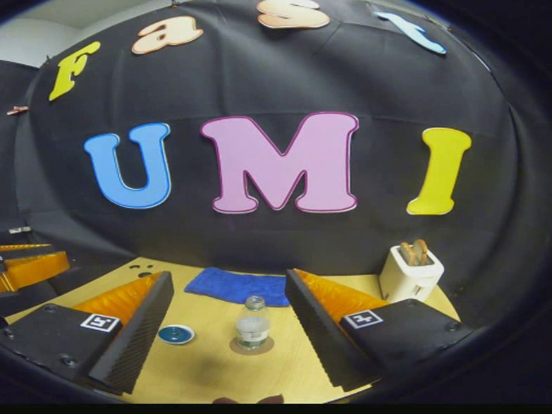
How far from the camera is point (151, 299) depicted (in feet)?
0.294

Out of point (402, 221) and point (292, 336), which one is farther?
point (402, 221)

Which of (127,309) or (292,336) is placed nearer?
(127,309)

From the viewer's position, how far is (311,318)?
9.8cm

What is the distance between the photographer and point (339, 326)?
0.259 ft

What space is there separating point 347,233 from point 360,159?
265 millimetres

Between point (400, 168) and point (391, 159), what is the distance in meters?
0.047

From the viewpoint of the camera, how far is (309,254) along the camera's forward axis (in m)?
0.704

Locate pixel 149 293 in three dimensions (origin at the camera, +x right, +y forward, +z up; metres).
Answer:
(-0.068, 0.096, -0.057)

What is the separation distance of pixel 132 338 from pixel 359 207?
654 mm

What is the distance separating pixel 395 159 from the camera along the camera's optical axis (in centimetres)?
54.8

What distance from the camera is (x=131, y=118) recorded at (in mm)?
507

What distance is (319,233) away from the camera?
2.184 ft

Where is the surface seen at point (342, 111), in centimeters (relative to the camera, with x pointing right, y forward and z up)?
(20.4, 50.8, 29.2)

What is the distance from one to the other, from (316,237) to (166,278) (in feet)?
1.938

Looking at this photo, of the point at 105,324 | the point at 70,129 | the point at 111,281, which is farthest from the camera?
the point at 111,281

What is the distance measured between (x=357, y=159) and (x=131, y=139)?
2.270 feet

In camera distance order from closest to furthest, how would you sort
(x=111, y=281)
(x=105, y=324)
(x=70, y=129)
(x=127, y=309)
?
1. (x=105, y=324)
2. (x=127, y=309)
3. (x=70, y=129)
4. (x=111, y=281)

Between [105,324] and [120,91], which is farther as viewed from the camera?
[120,91]

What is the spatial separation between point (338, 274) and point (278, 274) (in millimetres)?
232

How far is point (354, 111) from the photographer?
1.658 feet

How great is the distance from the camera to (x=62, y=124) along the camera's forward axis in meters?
0.349

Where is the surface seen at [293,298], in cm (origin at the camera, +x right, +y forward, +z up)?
(1.5, 13.0, -6.9)
